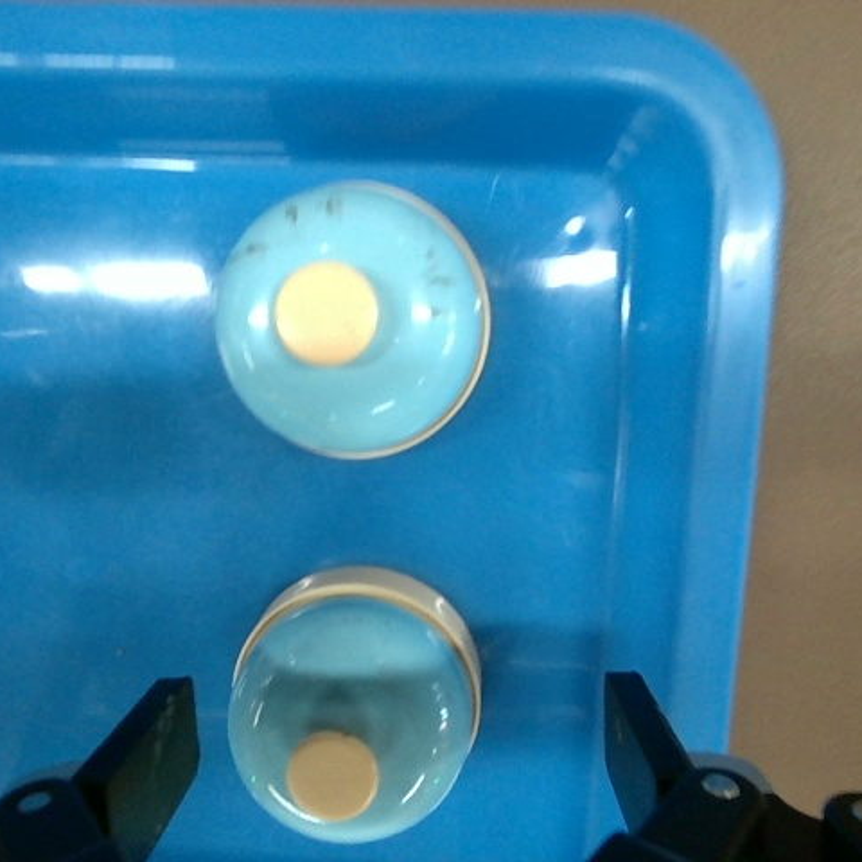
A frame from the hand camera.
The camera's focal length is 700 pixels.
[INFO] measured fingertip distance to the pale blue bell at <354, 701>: 1.6 cm.
